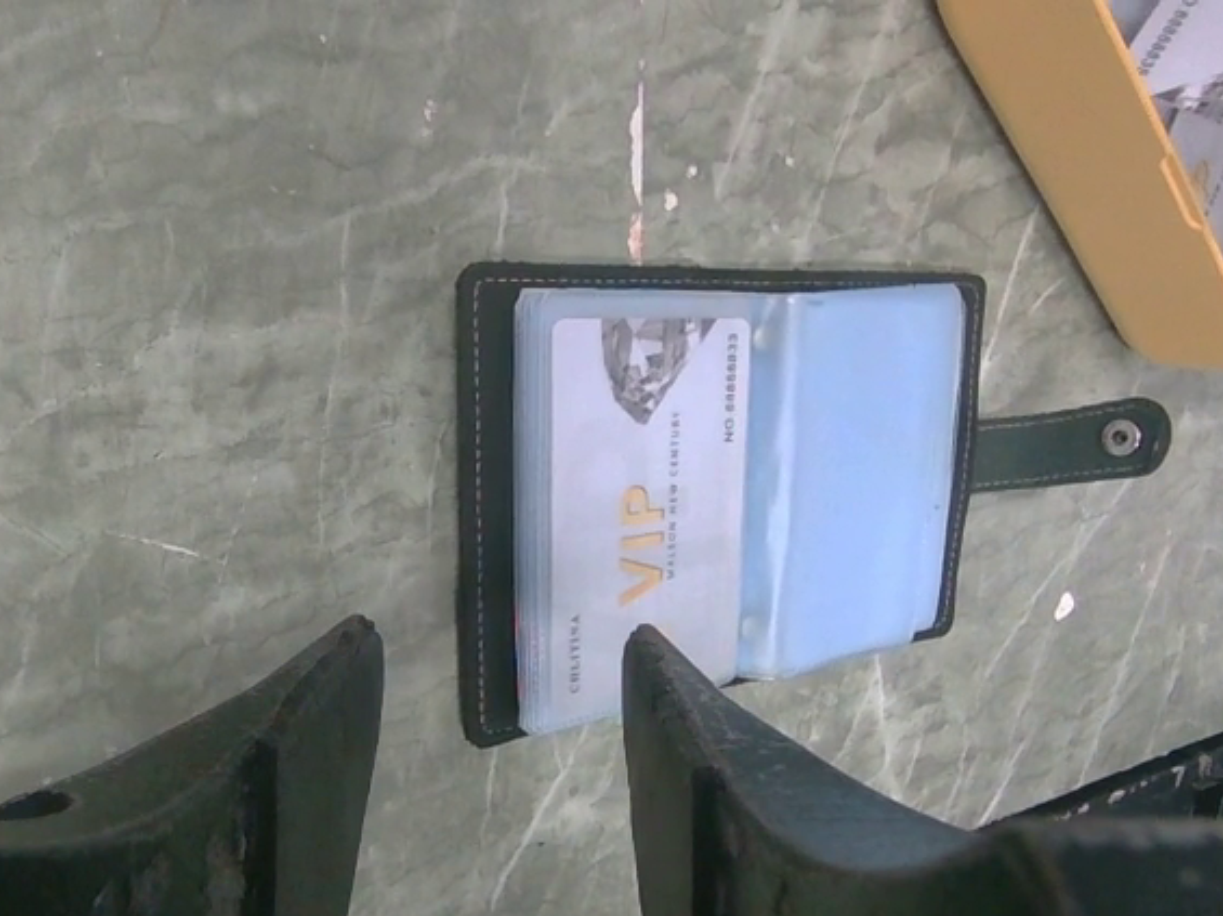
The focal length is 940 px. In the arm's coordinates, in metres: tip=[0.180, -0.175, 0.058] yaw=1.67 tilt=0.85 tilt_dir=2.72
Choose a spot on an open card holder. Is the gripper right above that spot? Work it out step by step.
Open card holder: pixel (856, 466)
Going straight down, the gripper lands at: (383, 567)
Error right in the image: about 0.120 m
Error up in the image: about 0.017 m
Image right, in the arm's axes = (cos(yaw), sin(yaw)) = (cos(1.67), sin(1.67)) = (-0.099, 0.995)
Image up, in the arm's axes = (-sin(yaw), cos(yaw)) = (-0.995, -0.099)
Move = error right * image right + error up * image up = 0.120 * (-0.099, 0.995) + 0.017 * (-0.995, -0.099) = (-0.029, 0.118) m
Goal = tip + move = (0.180, -0.175) + (-0.029, 0.118) = (0.151, -0.057) m
Length of the move = sqrt((-0.029)^2 + 0.118^2) = 0.122 m
Lined up (within 0.02 m)? 0.122 >= 0.02, so no
